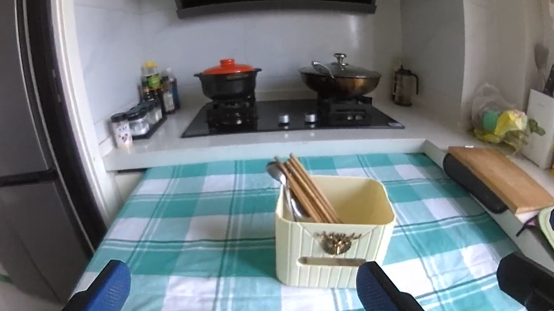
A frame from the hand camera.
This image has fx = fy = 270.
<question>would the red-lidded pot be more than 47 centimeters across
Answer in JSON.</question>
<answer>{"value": false}</answer>
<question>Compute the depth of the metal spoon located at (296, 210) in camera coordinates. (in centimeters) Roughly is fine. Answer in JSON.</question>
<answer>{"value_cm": 41}</answer>
